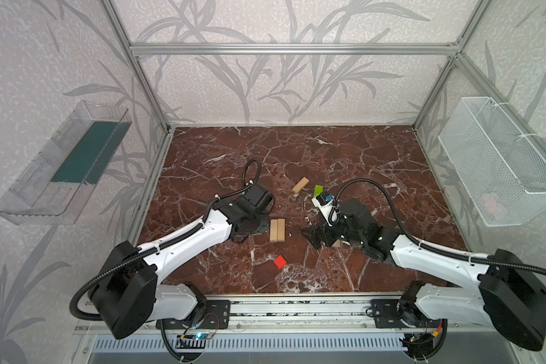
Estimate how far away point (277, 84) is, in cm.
111.8
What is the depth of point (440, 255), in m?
0.513
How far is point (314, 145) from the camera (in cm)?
117.5
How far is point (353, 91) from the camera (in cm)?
115.1
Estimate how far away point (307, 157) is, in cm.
112.9
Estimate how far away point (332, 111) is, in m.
1.232
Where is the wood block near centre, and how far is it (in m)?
(281, 224), 0.923 m
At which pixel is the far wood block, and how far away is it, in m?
(301, 183), 1.033 m
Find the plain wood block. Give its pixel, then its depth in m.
(273, 224), 0.917 m
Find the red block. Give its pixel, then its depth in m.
(280, 261), 0.844 m
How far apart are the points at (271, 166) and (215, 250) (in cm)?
38.9
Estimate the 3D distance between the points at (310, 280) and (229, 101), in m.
0.788
